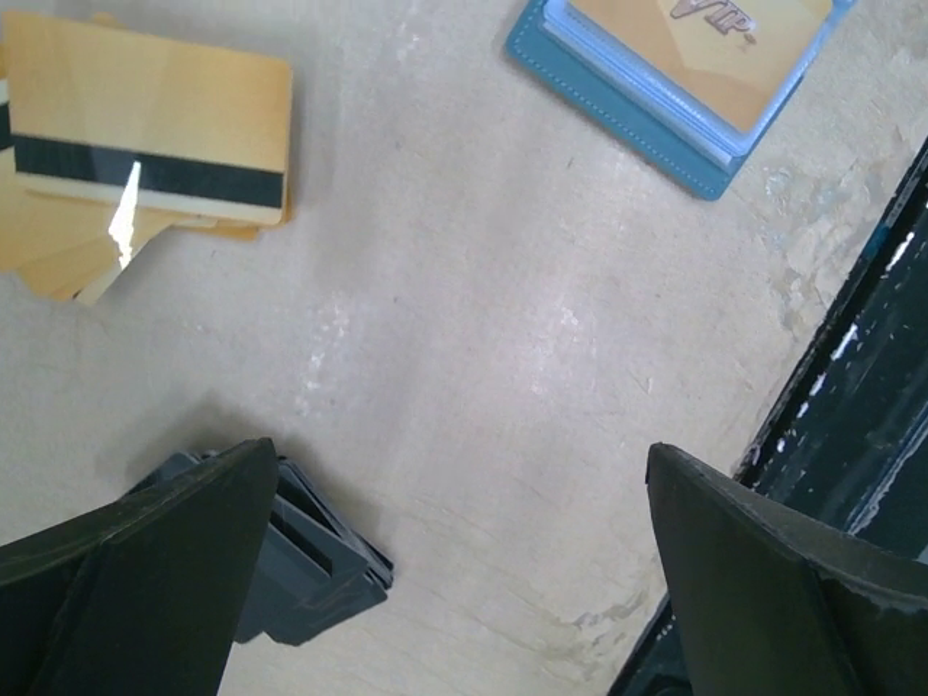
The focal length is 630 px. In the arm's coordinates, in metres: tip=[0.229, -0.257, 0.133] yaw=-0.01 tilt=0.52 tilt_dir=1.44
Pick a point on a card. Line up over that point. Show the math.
Card: pixel (728, 47)
Spot straight below the gripper: (451, 317)
Gap right in the image ≈ 0.102 m
Gap up in the image ≈ 0.105 m
Image right, in the arm's axes = (cos(yaw), sin(yaw)) = (cos(-0.01), sin(-0.01)) = (1.000, -0.010)
Image up, in the arm's axes = (-sin(yaw), cos(yaw)) = (0.010, 1.000)
Move = gap right · image right + gap up · image up = 0.102 · (1.000, -0.010) + 0.105 · (0.010, 1.000) = (0.103, 0.104) m
Goal = tip + move = (0.229, -0.257) + (0.103, 0.104) = (0.332, -0.153) m
Distance to move = √(0.103² + 0.104²) = 0.146 m
Already lined up (within 0.02 m)? 0.146 ≥ 0.02, so no
